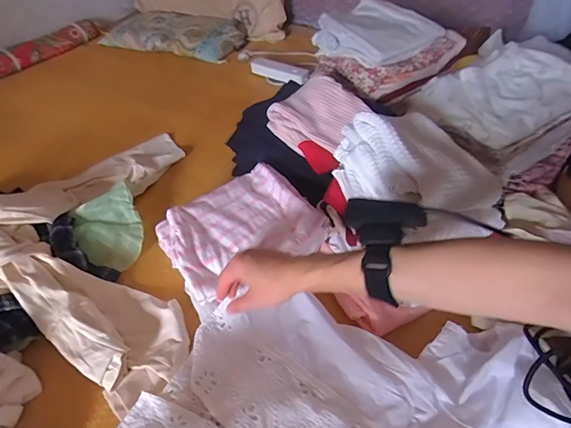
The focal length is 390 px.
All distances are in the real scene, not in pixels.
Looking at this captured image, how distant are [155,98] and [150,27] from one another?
49.9 centimetres

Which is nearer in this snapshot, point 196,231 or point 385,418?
point 385,418

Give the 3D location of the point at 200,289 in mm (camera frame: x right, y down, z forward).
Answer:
(-113, 99, 506)

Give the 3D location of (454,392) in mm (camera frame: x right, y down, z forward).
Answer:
(190, 201, 450)

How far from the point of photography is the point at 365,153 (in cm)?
48.2

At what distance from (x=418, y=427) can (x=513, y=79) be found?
0.57 m

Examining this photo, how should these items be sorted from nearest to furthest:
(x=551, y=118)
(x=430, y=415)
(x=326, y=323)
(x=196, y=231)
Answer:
(x=430, y=415) → (x=326, y=323) → (x=196, y=231) → (x=551, y=118)

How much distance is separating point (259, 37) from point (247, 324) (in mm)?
1091

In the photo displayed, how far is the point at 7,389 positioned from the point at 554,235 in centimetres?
75.9

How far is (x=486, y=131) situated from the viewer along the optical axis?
0.61 m

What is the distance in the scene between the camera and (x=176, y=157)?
2.749ft

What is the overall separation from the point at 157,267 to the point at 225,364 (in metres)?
0.21

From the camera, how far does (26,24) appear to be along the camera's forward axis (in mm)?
1406

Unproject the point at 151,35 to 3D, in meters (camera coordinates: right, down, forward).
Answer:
(-0.457, -0.608, 1.297)

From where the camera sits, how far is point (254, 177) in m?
0.64

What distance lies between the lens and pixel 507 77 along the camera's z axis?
0.68 meters

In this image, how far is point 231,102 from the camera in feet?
3.40

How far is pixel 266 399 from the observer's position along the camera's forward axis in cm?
45.3

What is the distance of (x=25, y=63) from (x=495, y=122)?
1413mm

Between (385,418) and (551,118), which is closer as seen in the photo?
(385,418)

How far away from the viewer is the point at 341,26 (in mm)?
762

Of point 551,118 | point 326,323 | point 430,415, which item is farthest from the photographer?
point 551,118

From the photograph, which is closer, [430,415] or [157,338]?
[430,415]
